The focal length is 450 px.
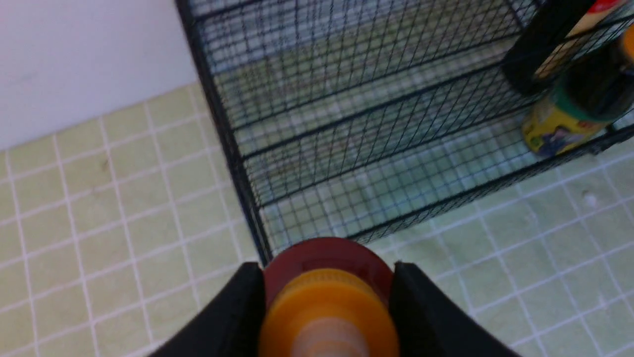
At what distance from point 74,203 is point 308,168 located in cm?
23.6

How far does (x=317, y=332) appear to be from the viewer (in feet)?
0.286

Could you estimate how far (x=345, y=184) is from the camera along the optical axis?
45.7cm

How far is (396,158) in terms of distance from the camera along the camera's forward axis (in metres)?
0.465

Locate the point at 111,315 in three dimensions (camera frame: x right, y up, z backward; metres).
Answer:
(-0.192, -0.121, -0.416)

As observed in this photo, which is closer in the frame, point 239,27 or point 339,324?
point 339,324

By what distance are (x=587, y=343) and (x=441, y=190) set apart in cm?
19.1

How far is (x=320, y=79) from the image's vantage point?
489mm

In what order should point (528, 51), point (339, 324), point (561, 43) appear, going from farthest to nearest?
1. point (528, 51)
2. point (561, 43)
3. point (339, 324)

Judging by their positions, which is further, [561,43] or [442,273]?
[442,273]

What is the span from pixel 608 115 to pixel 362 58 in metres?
0.247

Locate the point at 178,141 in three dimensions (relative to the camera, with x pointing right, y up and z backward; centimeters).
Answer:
(-14.8, 4.5, -46.9)

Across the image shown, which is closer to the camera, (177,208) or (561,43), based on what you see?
(561,43)

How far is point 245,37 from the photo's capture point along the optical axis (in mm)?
436

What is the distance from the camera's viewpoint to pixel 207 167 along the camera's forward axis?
46.0 cm

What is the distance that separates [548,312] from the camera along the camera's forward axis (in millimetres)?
420

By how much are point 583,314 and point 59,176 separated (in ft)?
1.733

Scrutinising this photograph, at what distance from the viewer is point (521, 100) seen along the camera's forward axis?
1.584ft

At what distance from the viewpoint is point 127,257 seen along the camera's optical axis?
1.419 feet

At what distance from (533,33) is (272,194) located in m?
0.278

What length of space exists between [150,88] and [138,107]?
2.9cm

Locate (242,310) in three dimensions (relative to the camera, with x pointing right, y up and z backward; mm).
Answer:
(-15, -25, -90)

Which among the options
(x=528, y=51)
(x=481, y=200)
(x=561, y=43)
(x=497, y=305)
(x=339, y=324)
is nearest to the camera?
(x=339, y=324)
